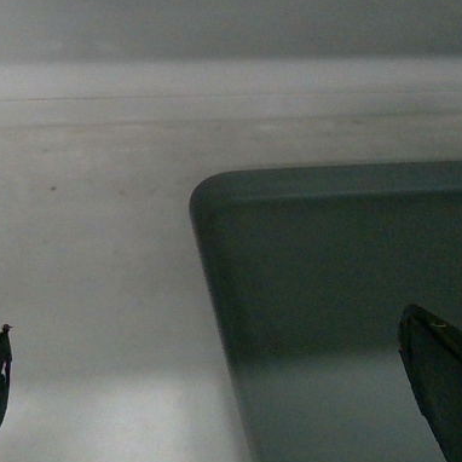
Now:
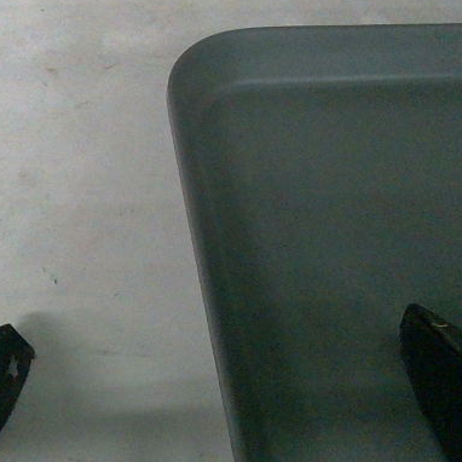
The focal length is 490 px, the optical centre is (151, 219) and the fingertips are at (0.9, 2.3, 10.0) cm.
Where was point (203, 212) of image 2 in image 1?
[211, 270]
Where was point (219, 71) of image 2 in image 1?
[216, 194]
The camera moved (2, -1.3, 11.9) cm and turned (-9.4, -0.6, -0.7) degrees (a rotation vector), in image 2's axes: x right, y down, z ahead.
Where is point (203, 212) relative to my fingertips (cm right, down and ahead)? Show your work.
Match in image 1: (211, 270)
Lens distortion: small
Corrected for the turn = (211, 270) rotated by (9.4, 0.6, 0.7) degrees = (216, 190)
Shift in y = 190 − 212 = -22 px
Pixels from centre = 190 − 219 = -29 px
Depth = (focal length × move down − pixels from centre × move ahead) / shift = (490 × (-1.3) − (-29) × 11.9) / (-22) = (-637 − (-345.1)) / (-22) = -291.9 / (-22) = 13.3 cm
Right of the camera = (x − centre x) × depth / focal length = (203 − 151) × 13.3 / 490 = 1.4 cm
Down from the camera = (y − centre y) × depth / focal length = (212 − 219) × 13.3 / 490 = -0.2 cm
From the fingertips = (right, down, depth) − fingertips = (1.4, -0.2, 13.3) − (0.9, 2.3, 10.0) = (0.5, -2.5, 3.3) cm
Is that point where the fingertips would close? no
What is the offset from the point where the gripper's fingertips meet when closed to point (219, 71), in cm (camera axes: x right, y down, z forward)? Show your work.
Match in image 1: (216, 194)
Lens distortion: small
Corrected for the turn = (216, 194) rotated by (9.4, 0.6, 0.7) degrees = (224, 113)
Shift in y = 113 − 71 = 42 px
Pixels from centre = 113 − 219 = -106 px
Depth = (focal length × move down − pixels from centre × move ahead) / shift = (490 × (-1.3) − (-106) × 11.9) / 42 = (-637 − (-1261.4)) / 42 = 624.4 / 42 = 14.9 cm
Right of the camera = (x − centre x) × depth / focal length = (219 − 151) × 14.9 / 490 = 2.1 cm
Down from the camera = (y − centre y) × depth / focal length = (71 − 219) × 14.9 / 490 = -4.5 cm
From the fingertips = (right, down, depth) − fingertips = (2.1, -4.5, 14.9) − (0.9, 2.3, 10.0) = (1.2, -6.8, 4.9) cm
Is that point where the fingertips would close? no
